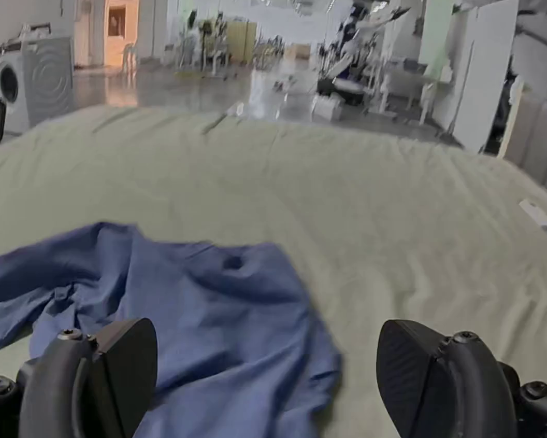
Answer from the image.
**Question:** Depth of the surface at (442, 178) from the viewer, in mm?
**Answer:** about 698 mm

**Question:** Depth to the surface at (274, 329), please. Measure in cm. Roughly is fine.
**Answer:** about 29 cm

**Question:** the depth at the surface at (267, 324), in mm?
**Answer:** about 296 mm

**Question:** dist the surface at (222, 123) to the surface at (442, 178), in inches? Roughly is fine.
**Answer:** about 26 in

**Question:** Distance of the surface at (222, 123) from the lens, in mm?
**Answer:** about 853 mm

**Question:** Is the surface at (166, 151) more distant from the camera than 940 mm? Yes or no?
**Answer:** no

